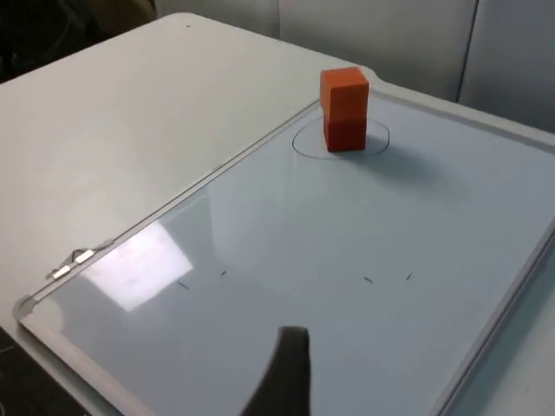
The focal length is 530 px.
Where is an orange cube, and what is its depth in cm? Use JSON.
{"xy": [343, 89], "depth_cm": 64.2}
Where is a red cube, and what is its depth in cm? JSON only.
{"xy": [345, 132], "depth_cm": 68.5}
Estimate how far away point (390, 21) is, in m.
0.892
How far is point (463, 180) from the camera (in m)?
0.657
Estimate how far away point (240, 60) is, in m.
0.955
